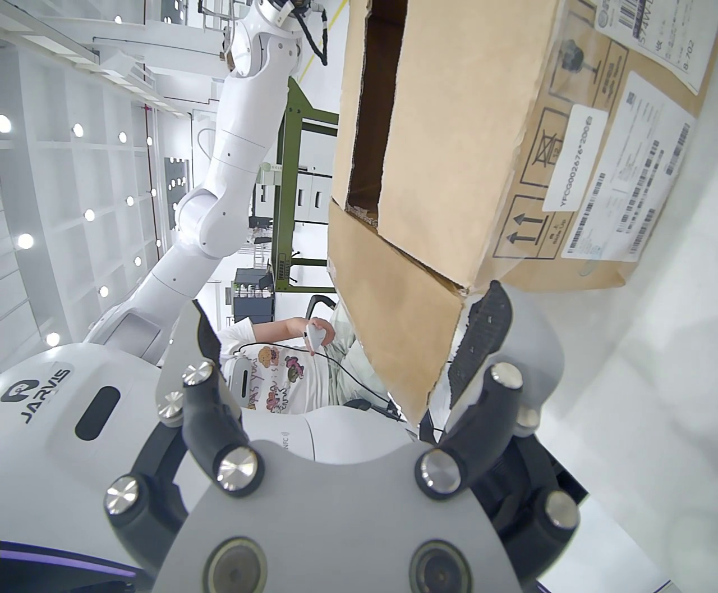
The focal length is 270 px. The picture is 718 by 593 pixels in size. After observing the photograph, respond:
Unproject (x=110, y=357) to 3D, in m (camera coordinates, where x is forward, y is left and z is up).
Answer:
(0.332, 0.309, -0.093)

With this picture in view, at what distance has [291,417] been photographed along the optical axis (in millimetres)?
423

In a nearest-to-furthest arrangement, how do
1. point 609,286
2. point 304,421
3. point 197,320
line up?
1. point 197,320
2. point 609,286
3. point 304,421

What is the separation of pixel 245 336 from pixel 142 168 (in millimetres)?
7595

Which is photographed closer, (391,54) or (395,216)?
(395,216)

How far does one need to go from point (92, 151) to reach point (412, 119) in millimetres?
7216

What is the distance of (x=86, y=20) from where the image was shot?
3.72 meters

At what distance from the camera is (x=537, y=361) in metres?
0.07

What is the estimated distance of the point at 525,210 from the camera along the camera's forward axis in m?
0.13

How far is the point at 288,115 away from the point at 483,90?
0.84 metres

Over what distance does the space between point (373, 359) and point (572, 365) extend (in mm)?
186

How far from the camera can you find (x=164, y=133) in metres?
6.26

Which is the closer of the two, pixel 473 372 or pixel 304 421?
pixel 473 372

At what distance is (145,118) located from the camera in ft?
20.27

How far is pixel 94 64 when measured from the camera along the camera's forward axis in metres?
4.24

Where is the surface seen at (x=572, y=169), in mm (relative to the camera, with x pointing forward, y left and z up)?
(126, -113, 58)

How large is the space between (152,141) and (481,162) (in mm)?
8529

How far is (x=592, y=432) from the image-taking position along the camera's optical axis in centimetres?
21.5

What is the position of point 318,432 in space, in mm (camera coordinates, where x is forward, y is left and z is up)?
(395, 47, -218)

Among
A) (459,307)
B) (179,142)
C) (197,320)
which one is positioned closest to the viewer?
(197,320)

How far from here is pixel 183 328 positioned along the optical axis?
0.323ft

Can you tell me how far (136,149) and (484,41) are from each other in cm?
831.0

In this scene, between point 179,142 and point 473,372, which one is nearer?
point 473,372
